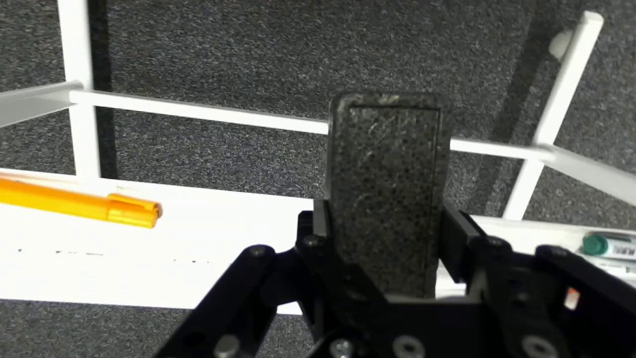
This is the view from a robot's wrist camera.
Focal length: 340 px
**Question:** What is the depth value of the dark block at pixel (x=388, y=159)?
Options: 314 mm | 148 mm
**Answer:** 148 mm

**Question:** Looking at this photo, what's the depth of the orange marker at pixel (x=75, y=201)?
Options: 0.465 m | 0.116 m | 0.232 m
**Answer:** 0.232 m

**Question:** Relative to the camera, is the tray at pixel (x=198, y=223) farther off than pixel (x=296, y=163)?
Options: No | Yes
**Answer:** No

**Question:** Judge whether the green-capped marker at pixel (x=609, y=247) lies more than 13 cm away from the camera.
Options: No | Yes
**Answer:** Yes

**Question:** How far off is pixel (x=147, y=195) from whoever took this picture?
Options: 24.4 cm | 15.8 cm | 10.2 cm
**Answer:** 24.4 cm

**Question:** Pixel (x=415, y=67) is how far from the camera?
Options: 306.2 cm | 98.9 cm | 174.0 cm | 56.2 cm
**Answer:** 98.9 cm

